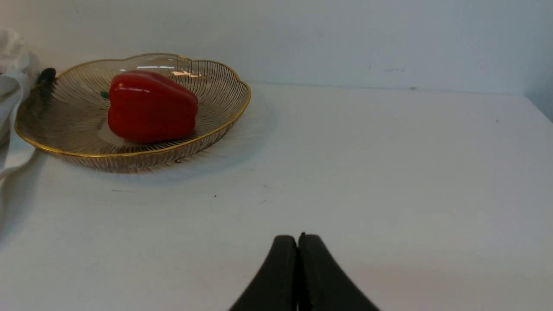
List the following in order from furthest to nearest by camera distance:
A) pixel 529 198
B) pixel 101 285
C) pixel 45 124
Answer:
1. pixel 45 124
2. pixel 529 198
3. pixel 101 285

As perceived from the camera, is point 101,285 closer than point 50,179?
Yes

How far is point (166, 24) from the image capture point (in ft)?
1.742

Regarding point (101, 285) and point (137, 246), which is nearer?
point (101, 285)

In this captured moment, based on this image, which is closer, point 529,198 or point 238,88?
point 529,198

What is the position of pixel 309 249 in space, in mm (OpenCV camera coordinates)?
(6, 23, 103)

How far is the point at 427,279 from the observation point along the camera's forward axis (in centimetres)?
28.4

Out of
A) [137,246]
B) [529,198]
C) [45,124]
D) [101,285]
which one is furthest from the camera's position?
[45,124]

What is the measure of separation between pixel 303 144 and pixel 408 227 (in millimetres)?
153

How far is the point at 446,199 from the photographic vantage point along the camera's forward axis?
35.8cm

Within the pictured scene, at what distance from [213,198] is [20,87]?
0.246 meters

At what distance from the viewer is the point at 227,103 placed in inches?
18.93

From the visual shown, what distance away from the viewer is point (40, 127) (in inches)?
16.47

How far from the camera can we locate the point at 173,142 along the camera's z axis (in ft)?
1.416

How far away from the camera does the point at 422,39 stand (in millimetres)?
518

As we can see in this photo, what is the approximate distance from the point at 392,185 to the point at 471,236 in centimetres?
8.3

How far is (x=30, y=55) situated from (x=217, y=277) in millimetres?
371

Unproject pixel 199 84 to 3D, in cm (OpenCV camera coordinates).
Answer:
(-11.3, -10.4, 52.1)

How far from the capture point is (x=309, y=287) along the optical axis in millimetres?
87

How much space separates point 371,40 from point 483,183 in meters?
0.245

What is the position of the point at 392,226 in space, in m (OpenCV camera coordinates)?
(0.090, 0.054, 0.328)

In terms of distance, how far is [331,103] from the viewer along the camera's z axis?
52.0cm

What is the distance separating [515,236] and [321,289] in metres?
0.299
